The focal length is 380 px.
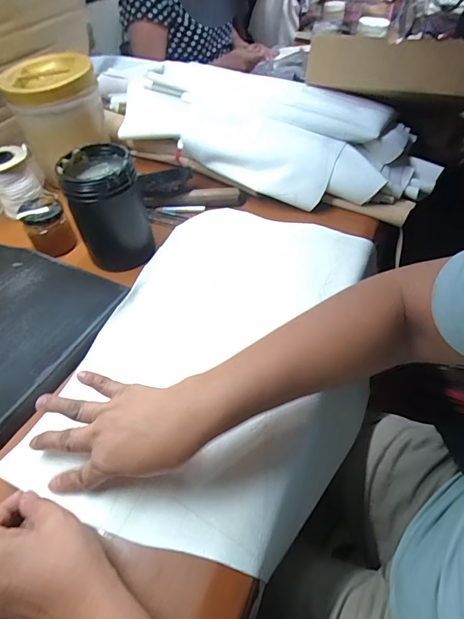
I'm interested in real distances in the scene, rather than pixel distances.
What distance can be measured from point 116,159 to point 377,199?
1.263ft

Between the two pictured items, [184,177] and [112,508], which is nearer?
[112,508]

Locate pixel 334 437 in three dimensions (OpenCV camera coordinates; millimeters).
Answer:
(116, 146, 437)

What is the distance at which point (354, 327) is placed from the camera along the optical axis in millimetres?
315

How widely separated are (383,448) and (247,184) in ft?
1.373

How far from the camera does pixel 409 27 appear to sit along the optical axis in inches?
46.64

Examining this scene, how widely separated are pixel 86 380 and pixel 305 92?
58.3 cm

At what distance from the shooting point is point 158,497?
1.121 feet

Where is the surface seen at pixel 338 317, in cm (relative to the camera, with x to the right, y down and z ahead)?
(9.0, 0.6, 32.2)

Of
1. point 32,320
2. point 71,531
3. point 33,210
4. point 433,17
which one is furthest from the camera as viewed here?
point 433,17

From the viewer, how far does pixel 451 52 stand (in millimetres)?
566

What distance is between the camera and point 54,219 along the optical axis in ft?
1.717

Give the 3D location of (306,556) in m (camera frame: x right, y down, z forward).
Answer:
(0.090, 0.295, 0.459)

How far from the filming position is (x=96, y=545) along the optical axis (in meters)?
0.293

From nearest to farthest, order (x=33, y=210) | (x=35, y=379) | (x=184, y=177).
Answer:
(x=35, y=379)
(x=33, y=210)
(x=184, y=177)

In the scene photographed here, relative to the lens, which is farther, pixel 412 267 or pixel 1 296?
pixel 1 296

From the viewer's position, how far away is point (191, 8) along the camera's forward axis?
1.208 m

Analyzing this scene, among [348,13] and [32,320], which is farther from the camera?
[348,13]

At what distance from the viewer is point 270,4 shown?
121.0 centimetres

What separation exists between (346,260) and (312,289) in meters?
0.067

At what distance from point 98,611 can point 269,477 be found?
0.164 metres

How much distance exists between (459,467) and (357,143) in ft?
1.501

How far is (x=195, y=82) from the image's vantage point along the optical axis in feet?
2.087
